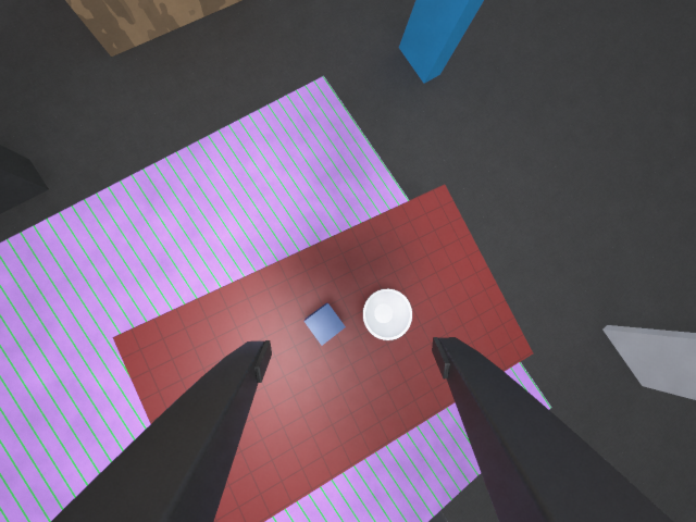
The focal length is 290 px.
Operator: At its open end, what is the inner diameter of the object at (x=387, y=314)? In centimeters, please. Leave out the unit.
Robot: 7.3
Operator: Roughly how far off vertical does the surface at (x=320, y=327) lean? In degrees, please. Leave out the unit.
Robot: 90
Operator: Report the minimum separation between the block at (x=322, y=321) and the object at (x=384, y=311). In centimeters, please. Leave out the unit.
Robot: 3.2
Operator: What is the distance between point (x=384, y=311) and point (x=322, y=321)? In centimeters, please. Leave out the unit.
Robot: 11.4
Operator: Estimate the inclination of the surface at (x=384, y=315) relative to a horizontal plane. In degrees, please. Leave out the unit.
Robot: 1
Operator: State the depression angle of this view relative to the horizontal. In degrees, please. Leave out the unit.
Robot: 79
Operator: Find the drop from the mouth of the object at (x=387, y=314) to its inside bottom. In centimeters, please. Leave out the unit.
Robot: 2.7
